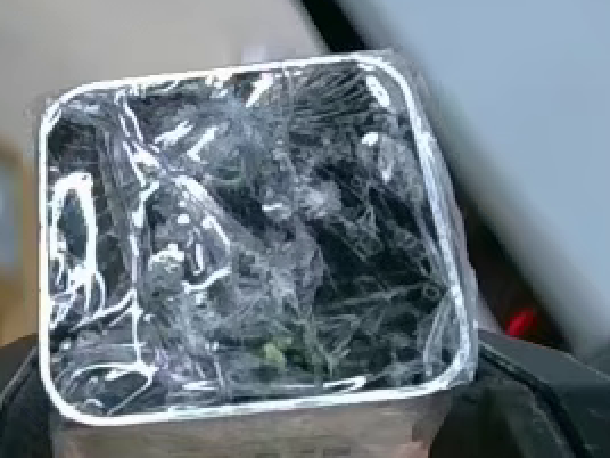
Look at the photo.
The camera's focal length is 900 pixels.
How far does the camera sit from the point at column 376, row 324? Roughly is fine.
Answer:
3 in
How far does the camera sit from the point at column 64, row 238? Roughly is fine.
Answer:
4 in
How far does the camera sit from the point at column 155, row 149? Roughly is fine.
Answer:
4 in
